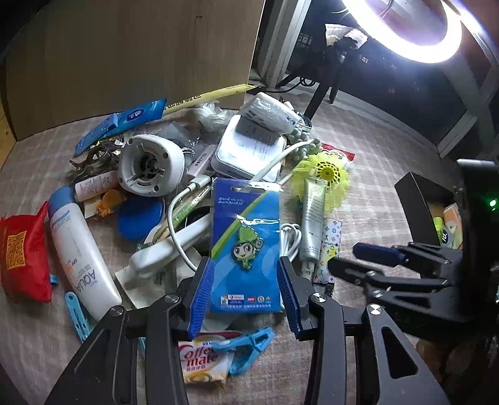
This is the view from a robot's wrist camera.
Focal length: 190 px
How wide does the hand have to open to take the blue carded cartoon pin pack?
5.4 cm
